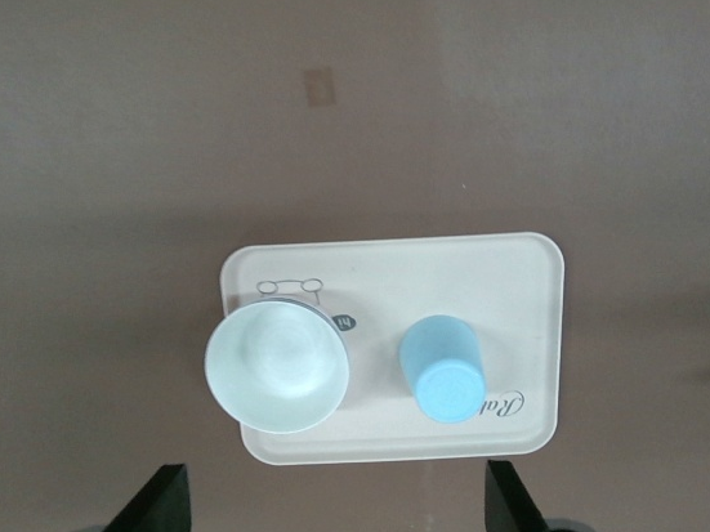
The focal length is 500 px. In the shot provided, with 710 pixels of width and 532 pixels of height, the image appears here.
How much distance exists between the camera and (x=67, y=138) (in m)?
0.436

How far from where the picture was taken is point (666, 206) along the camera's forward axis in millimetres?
430

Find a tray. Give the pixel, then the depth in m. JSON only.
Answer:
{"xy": [367, 438], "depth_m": 0.490}

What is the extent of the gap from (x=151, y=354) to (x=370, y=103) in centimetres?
30.8

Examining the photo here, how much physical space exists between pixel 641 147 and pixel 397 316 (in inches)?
10.10

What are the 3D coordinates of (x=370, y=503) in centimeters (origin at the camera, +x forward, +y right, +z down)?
(50.7, 1.6, 24.6)

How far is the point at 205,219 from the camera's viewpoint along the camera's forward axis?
17.63 inches

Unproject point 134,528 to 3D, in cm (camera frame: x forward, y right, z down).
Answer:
(11.5, -5.1, 6.1)

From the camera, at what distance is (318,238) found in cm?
44.8

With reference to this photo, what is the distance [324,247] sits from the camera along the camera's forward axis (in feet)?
1.473

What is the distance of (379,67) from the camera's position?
1.359 ft

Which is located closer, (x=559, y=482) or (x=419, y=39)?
(x=419, y=39)

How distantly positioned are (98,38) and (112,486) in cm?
42.7

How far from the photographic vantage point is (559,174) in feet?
1.404

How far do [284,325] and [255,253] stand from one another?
0.228 feet

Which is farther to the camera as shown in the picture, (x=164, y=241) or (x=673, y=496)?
(x=673, y=496)

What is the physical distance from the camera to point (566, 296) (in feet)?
1.484

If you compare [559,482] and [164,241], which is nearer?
[164,241]
